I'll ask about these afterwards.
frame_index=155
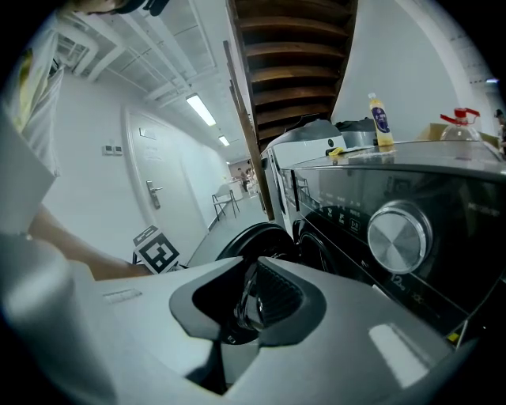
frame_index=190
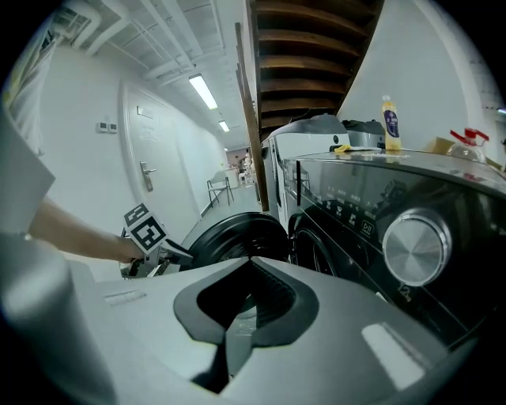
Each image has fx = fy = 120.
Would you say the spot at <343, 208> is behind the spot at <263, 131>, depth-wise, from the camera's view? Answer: Nope
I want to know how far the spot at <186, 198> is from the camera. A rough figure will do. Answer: 1.9 m
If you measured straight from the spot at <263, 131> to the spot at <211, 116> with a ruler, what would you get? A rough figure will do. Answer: 2.4 m
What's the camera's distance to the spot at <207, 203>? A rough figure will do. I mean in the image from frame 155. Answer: 2.6 m
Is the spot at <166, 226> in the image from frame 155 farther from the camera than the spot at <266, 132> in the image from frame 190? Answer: Nope
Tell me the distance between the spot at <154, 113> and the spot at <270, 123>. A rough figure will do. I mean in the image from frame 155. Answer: 1.7 m
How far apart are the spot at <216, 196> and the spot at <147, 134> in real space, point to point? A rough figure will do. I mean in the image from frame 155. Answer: 1.9 m
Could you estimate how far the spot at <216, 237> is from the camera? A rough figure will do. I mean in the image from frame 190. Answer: 0.3 m
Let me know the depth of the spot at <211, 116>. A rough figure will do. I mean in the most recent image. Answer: 3.0 m
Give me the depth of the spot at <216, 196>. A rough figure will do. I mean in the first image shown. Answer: 2.8 m
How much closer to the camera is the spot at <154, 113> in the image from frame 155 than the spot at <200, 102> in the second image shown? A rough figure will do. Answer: 0.9 m
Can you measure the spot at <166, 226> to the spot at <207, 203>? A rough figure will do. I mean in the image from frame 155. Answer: 1.3 m
